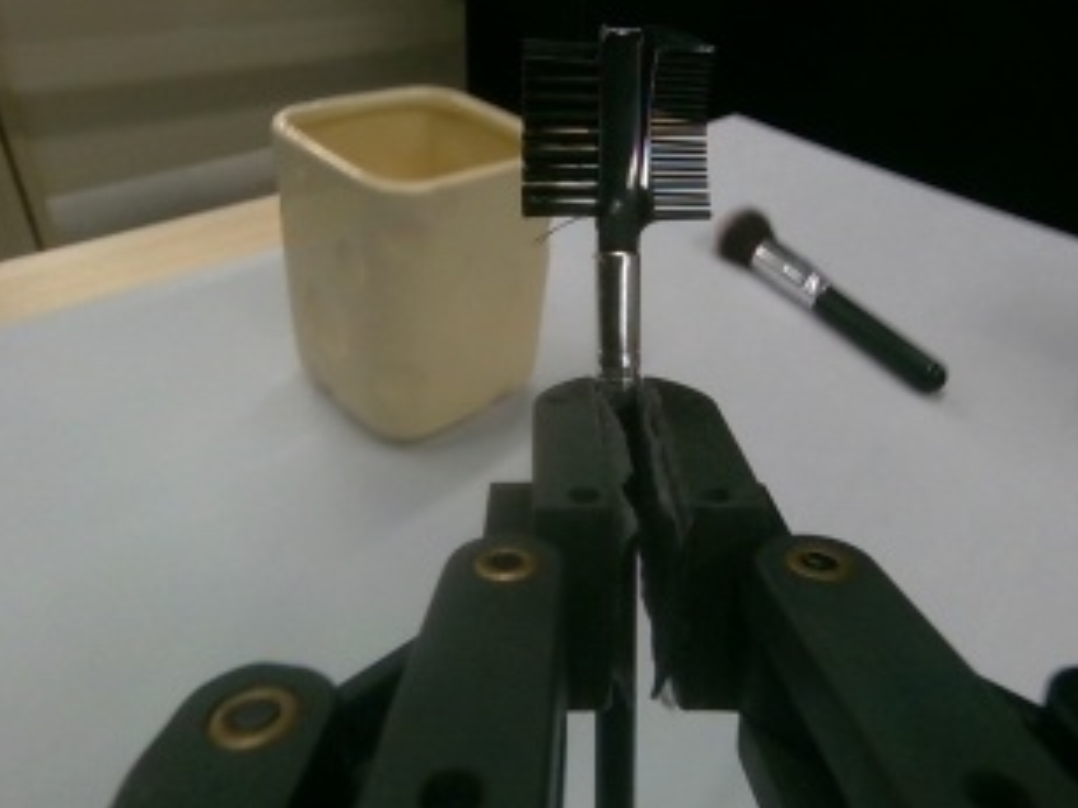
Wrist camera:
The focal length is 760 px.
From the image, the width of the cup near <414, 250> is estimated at 9.5 centimetres.
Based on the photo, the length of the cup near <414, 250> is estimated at 13.5 centimetres.
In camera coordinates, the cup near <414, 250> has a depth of 24.1 centimetres.
